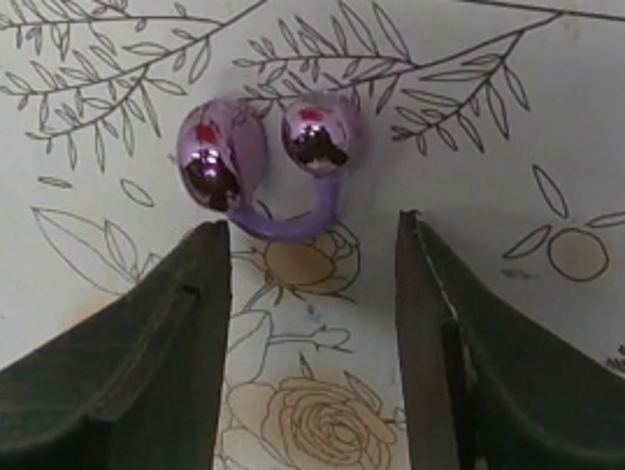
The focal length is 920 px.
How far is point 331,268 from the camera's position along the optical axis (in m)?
0.163

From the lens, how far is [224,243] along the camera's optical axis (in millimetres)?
139

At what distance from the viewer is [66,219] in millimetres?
183

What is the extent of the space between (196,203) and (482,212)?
5.3 cm

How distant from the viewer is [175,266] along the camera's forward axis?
0.406 feet

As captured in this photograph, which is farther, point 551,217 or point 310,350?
point 310,350

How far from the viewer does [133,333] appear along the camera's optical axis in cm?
9.8

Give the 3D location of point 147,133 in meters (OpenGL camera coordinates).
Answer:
(-0.030, 0.018, -0.164)

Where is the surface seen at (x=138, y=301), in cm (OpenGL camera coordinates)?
(-2.1, -0.8, -11.0)

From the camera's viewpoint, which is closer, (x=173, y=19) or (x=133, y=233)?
(x=173, y=19)

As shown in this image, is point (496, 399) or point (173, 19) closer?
point (496, 399)

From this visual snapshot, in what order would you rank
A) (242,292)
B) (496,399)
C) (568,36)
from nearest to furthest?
(496,399)
(568,36)
(242,292)

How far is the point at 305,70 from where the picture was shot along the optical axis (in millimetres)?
146

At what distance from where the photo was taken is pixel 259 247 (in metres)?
0.167

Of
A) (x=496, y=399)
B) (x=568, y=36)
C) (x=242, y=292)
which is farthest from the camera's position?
(x=242, y=292)

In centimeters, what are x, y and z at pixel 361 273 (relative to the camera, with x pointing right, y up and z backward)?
(0.9, -0.6, -16.1)

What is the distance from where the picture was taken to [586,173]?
0.136 metres

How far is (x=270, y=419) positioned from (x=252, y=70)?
2.90 inches

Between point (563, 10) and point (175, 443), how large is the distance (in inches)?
3.04

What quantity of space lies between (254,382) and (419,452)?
0.223ft

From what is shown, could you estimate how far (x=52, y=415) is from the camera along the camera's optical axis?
7.6 centimetres

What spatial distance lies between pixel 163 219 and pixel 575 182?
0.076 metres

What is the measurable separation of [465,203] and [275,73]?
3.7 cm
